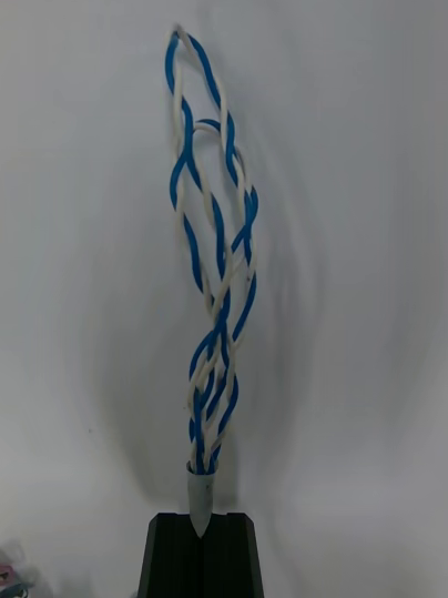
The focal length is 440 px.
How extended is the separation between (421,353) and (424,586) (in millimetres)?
67

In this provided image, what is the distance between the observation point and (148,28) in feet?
0.236

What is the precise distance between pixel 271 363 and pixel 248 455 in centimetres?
2.5

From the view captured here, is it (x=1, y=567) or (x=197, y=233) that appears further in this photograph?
(x=1, y=567)

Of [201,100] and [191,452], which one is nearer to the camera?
[201,100]

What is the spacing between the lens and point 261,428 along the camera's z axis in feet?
0.322

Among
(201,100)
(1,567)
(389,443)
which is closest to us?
(201,100)

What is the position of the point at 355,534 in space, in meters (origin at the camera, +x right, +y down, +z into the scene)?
(0.032, 0.058, 0.107)

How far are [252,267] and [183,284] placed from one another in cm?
1.4

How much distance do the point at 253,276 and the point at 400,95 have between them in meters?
0.039

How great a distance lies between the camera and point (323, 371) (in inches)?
3.61

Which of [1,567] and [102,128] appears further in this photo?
[1,567]

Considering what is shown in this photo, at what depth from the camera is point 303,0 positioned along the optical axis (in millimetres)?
69

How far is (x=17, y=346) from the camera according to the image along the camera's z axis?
0.312ft

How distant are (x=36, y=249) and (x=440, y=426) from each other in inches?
3.63

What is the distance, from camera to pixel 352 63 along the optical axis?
7.2 centimetres

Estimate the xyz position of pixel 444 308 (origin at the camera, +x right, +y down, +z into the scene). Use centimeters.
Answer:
(4.2, 0.2, 8.5)

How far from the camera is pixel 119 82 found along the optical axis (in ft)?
0.246

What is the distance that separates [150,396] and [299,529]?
52 millimetres

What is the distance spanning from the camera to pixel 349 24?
0.070 metres

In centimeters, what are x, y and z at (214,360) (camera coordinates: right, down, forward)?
(-0.2, 1.3, 9.3)

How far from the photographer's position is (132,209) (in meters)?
0.083

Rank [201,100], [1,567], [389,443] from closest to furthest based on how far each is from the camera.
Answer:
[201,100], [389,443], [1,567]
